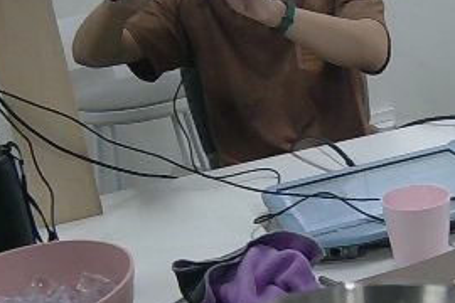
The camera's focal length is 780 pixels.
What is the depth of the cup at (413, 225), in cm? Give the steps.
True span ≈ 6.6 cm
Edge pixels: (386, 225), (449, 225)
Span in pixels = 449 - 386 = 63 px
Depth = focal length · true span / span in pixels = 780 · 6.6 / 63 = 81.7 cm
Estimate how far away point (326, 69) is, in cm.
160.7
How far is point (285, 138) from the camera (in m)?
1.627
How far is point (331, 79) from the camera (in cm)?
161.6
